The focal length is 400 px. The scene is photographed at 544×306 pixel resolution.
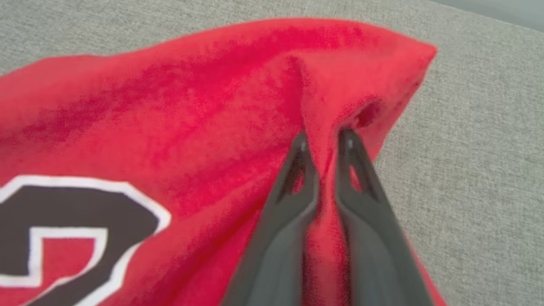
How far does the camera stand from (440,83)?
0.212m

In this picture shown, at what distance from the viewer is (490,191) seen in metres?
0.185

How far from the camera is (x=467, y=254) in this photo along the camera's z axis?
172 mm

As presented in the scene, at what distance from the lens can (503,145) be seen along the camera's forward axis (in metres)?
0.197

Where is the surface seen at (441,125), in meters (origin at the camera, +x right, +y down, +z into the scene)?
(0.086, -0.014, 0.199)

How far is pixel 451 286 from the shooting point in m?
0.167

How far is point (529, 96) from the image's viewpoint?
214mm

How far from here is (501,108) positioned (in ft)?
0.682

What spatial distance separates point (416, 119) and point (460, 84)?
0.131ft

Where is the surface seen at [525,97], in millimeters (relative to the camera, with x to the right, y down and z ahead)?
(143, -31, 213)

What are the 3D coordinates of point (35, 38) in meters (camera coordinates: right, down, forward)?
(-0.113, -0.056, 0.199)

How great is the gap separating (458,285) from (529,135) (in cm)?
9.3

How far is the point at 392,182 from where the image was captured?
0.182 meters

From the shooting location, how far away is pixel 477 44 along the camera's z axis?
9.00 inches
